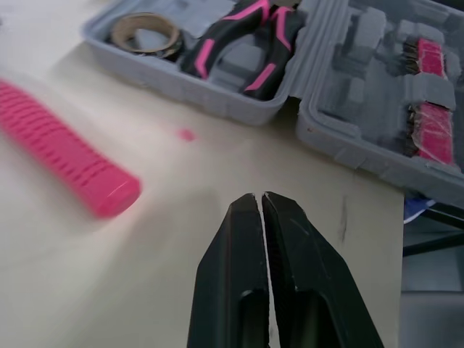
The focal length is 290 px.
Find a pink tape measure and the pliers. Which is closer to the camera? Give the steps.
Pink tape measure: pixel (109, 190), depth ≈ 11.2 cm
Pliers: pixel (249, 14), depth ≈ 18.7 cm
Depths: 11.2 < 18.7
Answer: pink tape measure
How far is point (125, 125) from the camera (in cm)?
14.9
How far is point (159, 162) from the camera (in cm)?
14.0
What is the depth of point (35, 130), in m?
0.126
